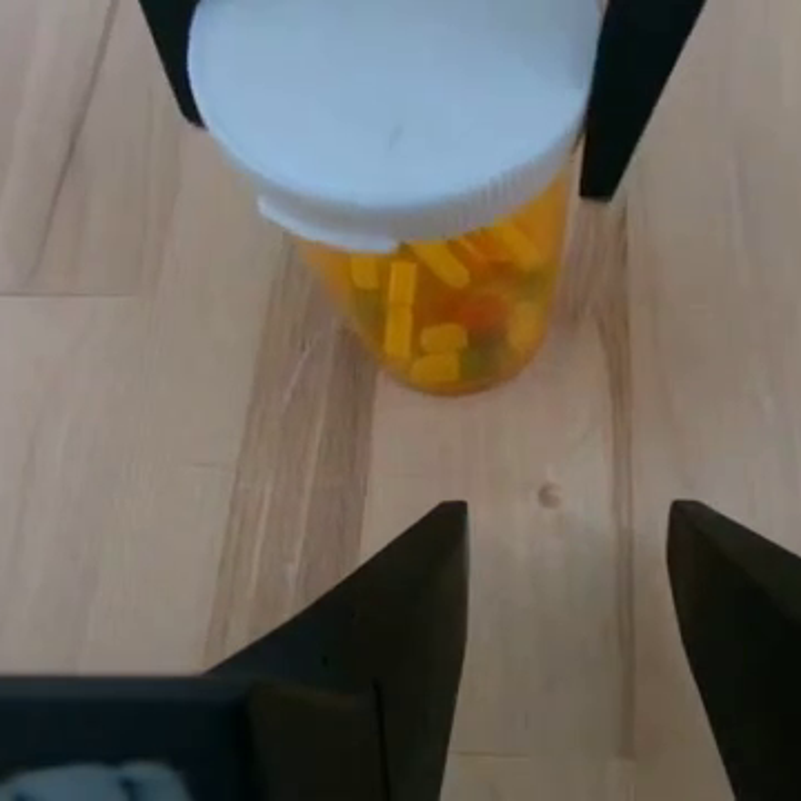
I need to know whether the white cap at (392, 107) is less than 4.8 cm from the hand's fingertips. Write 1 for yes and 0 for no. 0
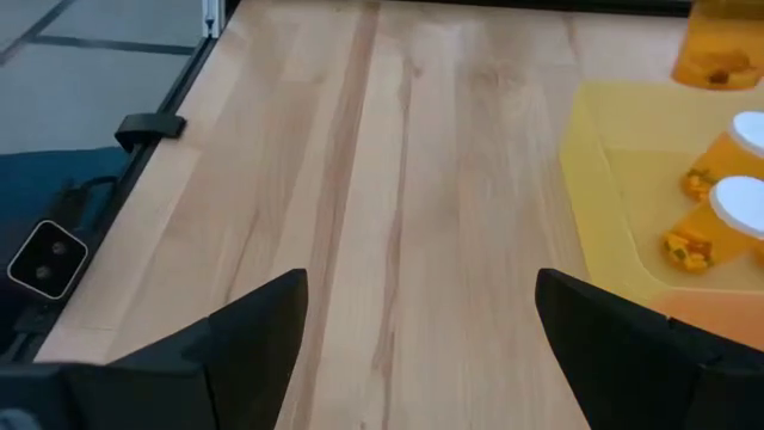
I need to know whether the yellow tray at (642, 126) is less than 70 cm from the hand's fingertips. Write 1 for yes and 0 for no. 1
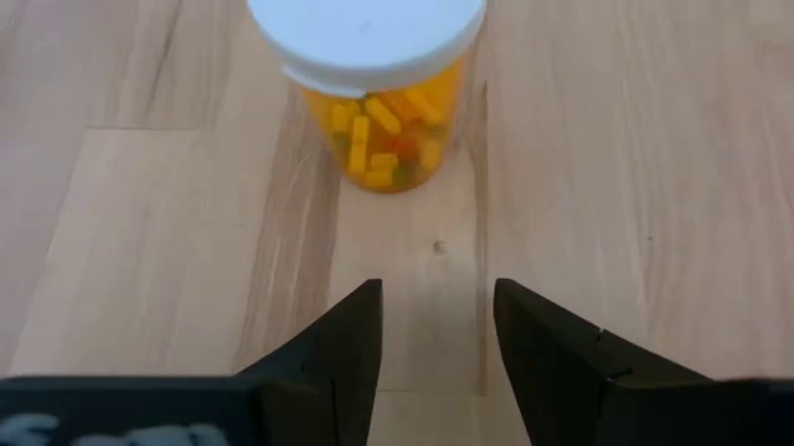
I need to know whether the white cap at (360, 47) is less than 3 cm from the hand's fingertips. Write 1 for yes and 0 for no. 0
